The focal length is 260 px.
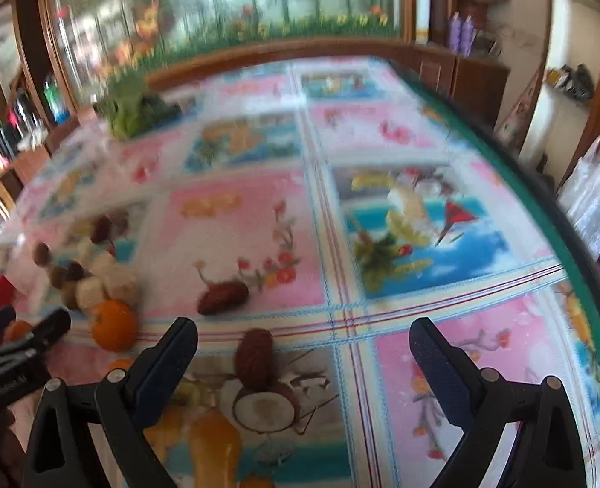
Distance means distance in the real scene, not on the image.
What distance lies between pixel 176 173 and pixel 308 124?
154 mm

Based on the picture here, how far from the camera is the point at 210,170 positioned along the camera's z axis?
0.769ft

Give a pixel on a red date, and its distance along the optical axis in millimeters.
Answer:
(256,359), 112 millimeters

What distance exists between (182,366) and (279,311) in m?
0.064

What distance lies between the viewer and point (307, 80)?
377 millimetres

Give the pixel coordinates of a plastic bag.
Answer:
[592,194]

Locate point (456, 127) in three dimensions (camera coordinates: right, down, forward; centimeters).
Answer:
(19.8, -14.8, 26.6)

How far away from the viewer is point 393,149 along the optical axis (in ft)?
0.767

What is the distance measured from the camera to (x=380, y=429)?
0.095m

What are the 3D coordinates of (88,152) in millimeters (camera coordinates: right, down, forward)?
(-393, -169, 346)

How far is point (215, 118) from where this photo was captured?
318 mm

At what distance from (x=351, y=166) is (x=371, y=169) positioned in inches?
0.68

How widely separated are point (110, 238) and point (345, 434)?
231mm

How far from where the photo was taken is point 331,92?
1.138 ft

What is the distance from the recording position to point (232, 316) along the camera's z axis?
14.1cm

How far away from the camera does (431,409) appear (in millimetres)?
97

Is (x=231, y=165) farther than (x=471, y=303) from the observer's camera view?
Yes

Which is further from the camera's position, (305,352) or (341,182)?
(341,182)

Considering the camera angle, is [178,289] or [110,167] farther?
[110,167]
